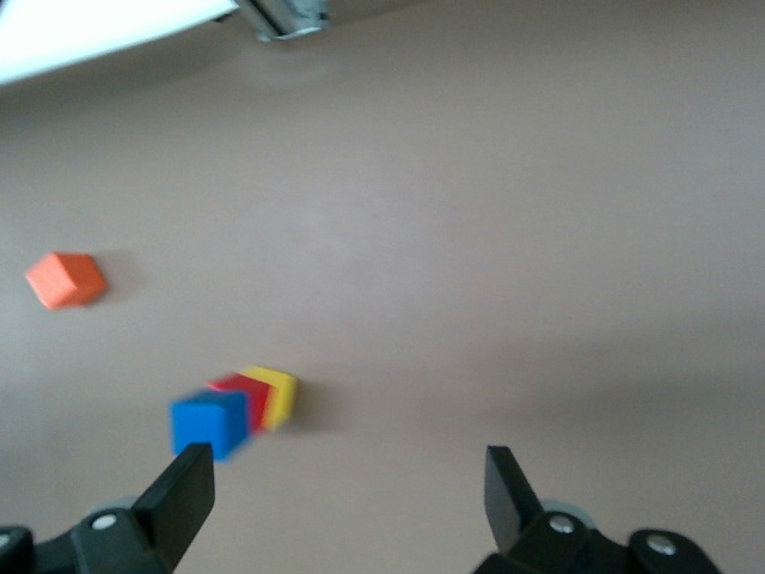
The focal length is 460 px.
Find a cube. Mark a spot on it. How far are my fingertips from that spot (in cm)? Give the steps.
Where the fingertips would meet: pixel (355, 457), depth ≈ 16.4 cm
Cube: pixel (65, 280), depth ≈ 52.8 cm
Ahead = object depth − fingertip depth = 52.8 − 16.4 = 36.4 cm
Right of the fingertips ≈ -35.9 cm
Down from the fingertips ≈ -6.9 cm
Total distance = √(ahead² + right² + down²) = √(36.4² + (-35.9)² + (-6.9)²) = 51.6 cm
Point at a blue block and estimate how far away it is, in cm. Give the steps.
Position in the image: (210, 417)
Edge pixels: (171, 425), (246, 425)
Apparent span = 246 − 171 = 75 px
Physical span ≈ 6.5 cm
Depth = focal length × physical span / apparent span = 460 × 6.5 / 75 = 39.9 cm
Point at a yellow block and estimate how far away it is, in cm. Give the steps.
Position in the image: (280, 401)
Edge pixels: (265, 368), (287, 419)
Apparent span = √((287 − 265)² + (419 − 368)²) = 56 px
Physical span ≈ 6.6 cm
Depth = focal length × physical span / apparent span = 460 × 6.6 / 56 = 54.2 cm
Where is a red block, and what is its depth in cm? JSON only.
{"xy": [234, 382], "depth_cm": 47.3}
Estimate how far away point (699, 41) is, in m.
0.436
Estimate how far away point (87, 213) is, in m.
0.576
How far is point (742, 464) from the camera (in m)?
0.446
